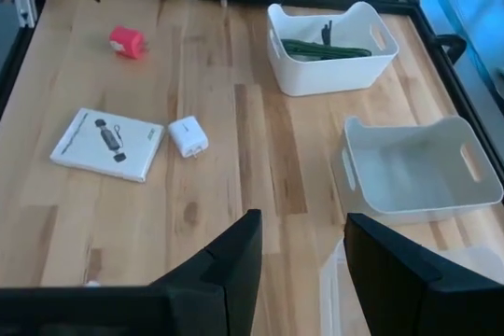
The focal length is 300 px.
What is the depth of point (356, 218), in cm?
9.7
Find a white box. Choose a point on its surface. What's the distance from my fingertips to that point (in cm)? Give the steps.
Where the fingertips would meet: at (307, 220), depth ≈ 10.9 cm
White box: at (107, 145), depth ≈ 39.1 cm
Forward = object depth - fingertip depth = 39.1 - 10.9 = 28.2 cm
Right of the fingertips ≈ -23.2 cm
Down from the fingertips ≈ -4.9 cm
Distance = √(forward² + right² + down²) = √(28.2² + (-23.2)² + (-4.9)²) = 36.8 cm
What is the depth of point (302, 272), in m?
0.37
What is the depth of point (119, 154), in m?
0.39
